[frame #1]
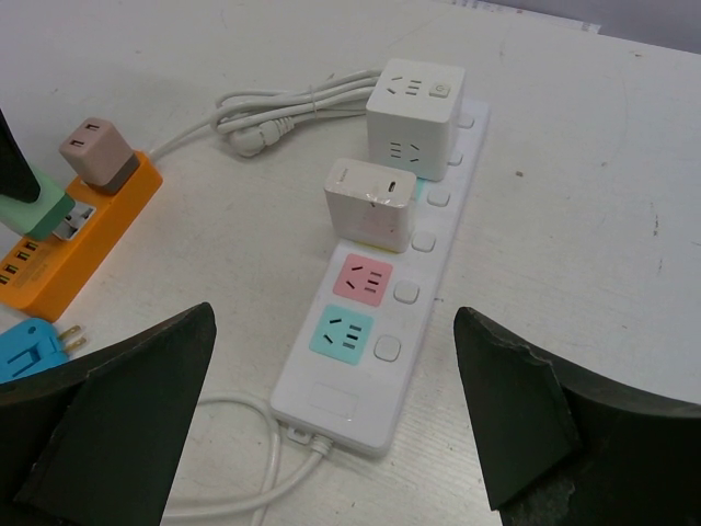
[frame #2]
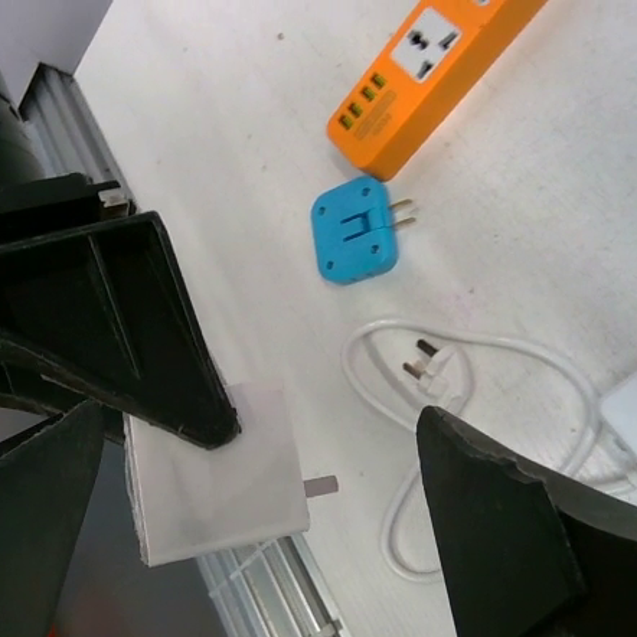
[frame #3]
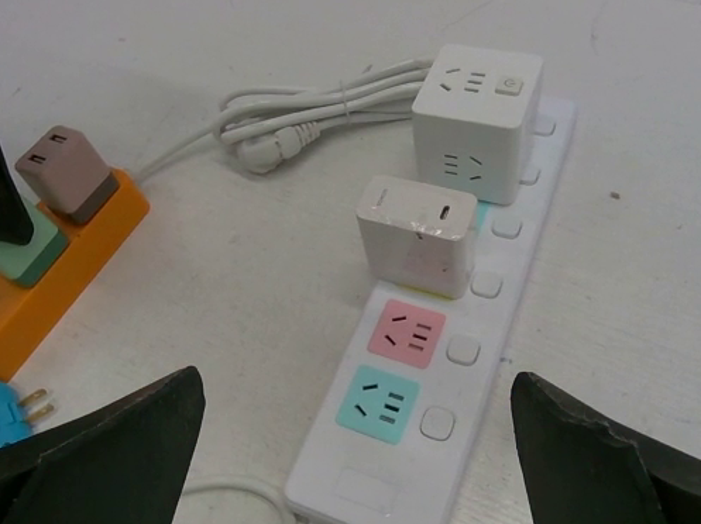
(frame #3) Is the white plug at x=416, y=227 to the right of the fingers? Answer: yes
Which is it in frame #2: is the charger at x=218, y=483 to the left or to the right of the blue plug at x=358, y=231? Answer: left
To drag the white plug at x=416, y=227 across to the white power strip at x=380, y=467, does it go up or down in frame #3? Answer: down
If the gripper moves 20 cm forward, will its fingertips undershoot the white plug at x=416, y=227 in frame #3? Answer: no
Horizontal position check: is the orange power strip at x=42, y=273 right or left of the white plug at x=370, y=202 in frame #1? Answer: left
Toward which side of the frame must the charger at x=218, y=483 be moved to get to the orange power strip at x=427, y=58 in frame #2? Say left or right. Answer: right
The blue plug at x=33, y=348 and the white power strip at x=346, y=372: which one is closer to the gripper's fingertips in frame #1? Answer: the white power strip
